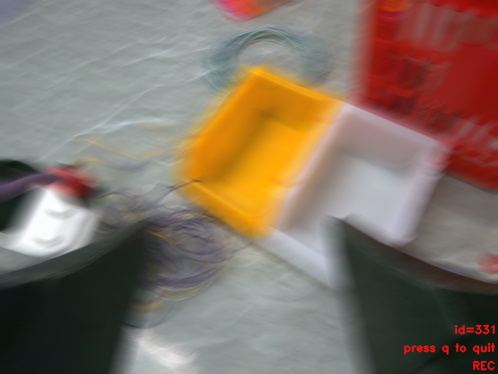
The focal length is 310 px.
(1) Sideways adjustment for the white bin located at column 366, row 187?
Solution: 14.3 cm right
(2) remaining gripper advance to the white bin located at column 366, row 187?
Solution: 16.3 cm
